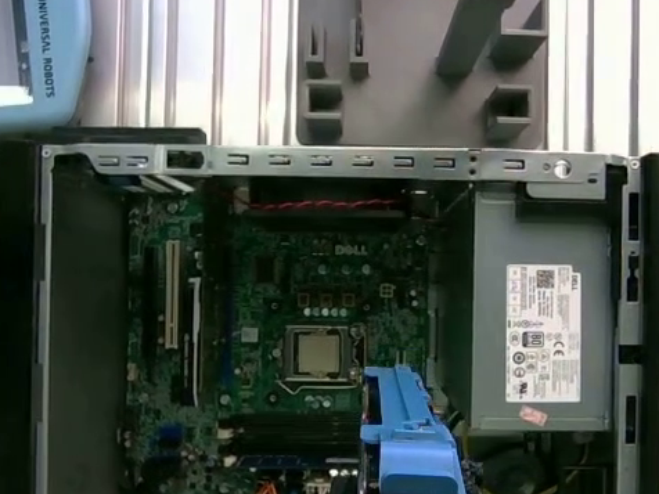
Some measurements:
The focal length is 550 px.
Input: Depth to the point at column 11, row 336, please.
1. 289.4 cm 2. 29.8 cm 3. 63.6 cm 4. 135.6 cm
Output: 2
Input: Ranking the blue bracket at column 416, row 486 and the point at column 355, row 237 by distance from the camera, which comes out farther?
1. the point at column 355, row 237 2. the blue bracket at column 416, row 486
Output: 1
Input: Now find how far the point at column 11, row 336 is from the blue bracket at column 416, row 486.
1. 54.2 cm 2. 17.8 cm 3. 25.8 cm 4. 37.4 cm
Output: 3
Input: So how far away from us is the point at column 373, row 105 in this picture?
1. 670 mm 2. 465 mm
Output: 2
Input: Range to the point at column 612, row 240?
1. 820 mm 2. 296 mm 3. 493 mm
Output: 2
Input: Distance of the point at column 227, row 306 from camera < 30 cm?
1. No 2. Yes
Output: 1
